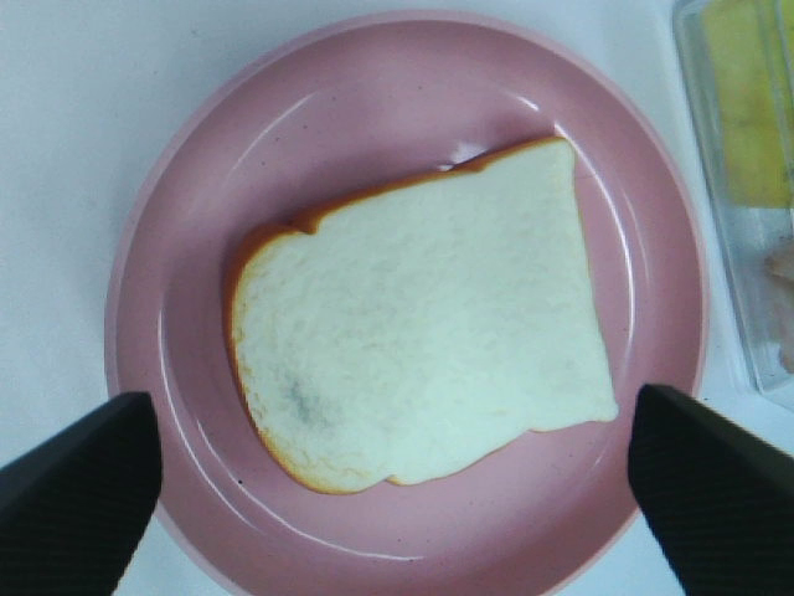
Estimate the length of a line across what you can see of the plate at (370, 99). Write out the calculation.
Physical span ≈ 20.8 cm
Edges: (108, 303), (705, 303)
Span in the image = 705 - 108 = 597 px
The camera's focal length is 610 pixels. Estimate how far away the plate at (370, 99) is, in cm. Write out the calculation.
Depth = focal length × physical span / span in the image = 610 × 20.8 / 597 = 21.3 cm
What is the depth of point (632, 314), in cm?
24.9
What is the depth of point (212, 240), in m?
0.205
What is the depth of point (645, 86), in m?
0.252
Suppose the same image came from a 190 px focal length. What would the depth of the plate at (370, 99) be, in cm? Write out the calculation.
Depth = focal length × physical span / span in the image = 190 × 20.8 / 597 = 6.6 cm
